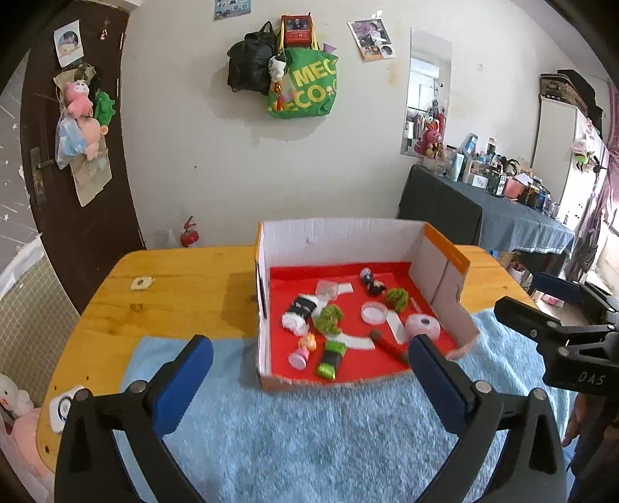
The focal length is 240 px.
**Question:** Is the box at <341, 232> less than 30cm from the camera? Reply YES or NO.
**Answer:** NO

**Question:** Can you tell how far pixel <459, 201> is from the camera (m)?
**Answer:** approx. 0.902m

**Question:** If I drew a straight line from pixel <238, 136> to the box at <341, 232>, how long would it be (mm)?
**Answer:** approx. 1119mm

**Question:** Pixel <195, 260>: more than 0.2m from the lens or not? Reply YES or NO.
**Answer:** YES

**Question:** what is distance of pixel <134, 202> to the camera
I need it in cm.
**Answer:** approx. 126.7cm

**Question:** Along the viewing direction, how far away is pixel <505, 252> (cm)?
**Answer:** approx. 91.5cm

